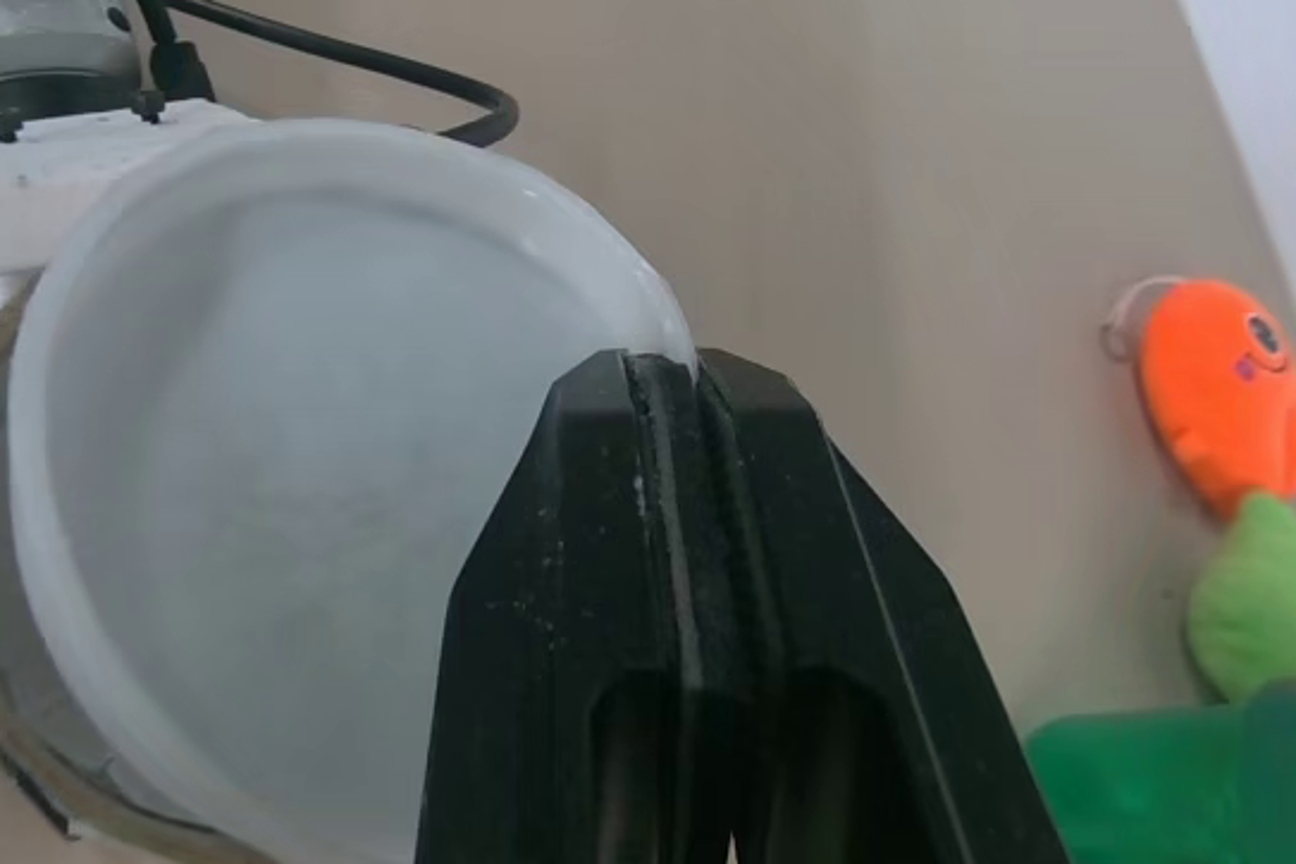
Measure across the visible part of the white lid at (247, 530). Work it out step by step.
True span ≈ 6.4 cm
Opposite edges: (123, 753), (463, 147)
Apparent span = √((463 - 123)² + (753 - 147)²) = 695 px
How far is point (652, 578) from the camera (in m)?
0.061
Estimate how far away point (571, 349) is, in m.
0.106
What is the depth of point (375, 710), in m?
0.089
